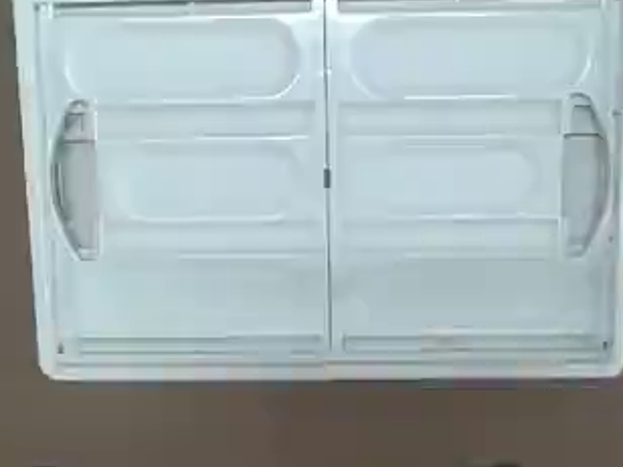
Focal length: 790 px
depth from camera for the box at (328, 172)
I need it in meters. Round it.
0.54 m.
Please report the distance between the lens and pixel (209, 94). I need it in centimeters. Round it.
54 cm.
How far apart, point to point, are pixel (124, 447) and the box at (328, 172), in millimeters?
269 mm.
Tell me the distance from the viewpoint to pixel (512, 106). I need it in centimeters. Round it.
53 cm.
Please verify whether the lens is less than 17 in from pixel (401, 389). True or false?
False.
